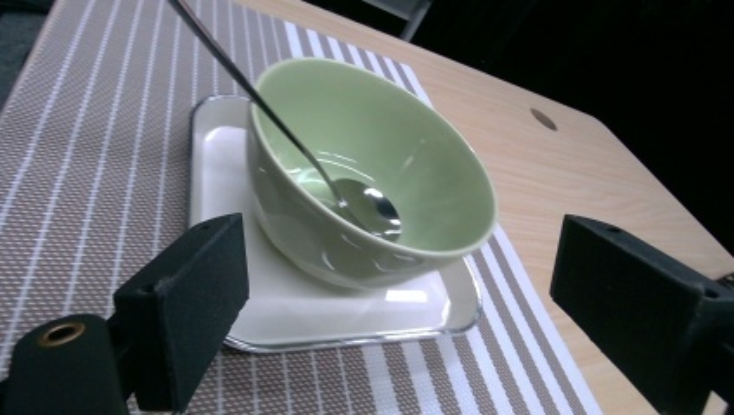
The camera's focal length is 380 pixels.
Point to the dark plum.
not found
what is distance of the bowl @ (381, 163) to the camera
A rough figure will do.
23 cm
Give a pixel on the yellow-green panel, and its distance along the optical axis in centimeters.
no yellow-green panel in this image
